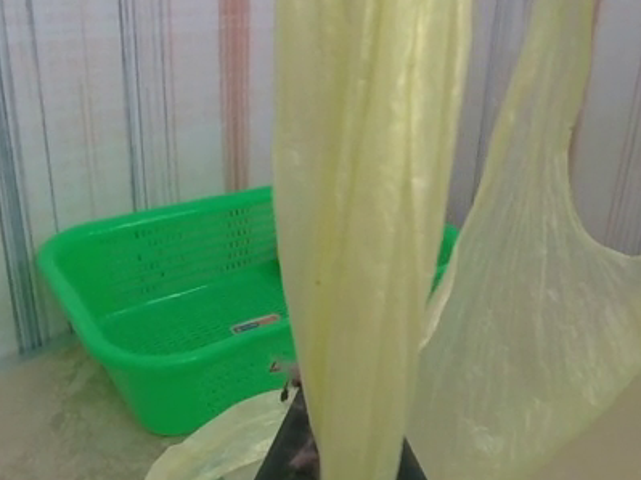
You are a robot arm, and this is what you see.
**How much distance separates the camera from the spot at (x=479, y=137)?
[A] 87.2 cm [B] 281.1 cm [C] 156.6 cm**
A

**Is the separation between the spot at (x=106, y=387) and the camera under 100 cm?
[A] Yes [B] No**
A

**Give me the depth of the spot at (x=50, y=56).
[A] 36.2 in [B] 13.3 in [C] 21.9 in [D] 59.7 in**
C

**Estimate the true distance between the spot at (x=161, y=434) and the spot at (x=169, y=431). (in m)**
0.008 m

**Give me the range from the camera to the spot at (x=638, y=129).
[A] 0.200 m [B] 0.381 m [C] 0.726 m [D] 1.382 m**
C

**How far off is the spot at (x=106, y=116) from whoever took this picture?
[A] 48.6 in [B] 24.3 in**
B

